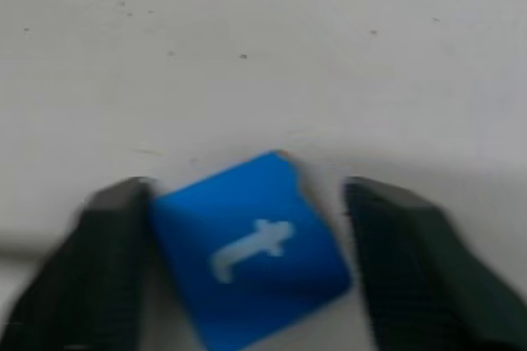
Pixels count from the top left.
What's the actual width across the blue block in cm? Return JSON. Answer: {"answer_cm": 2.9}
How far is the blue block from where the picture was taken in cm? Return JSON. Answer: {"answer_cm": 8.9}
